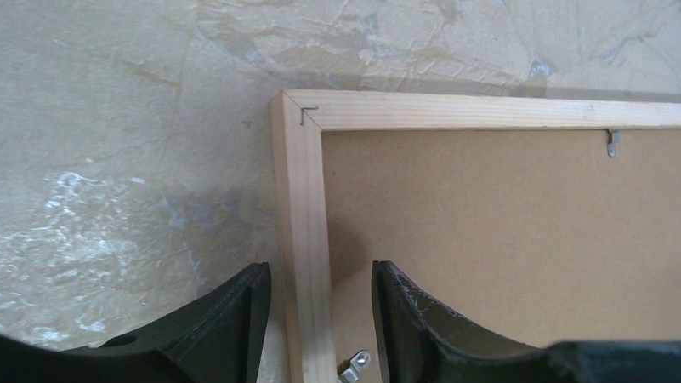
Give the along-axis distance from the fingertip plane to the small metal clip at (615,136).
Approx. 105 mm.
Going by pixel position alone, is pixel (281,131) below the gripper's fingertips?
No.
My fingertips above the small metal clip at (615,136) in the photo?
No.
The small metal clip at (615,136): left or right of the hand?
Right.
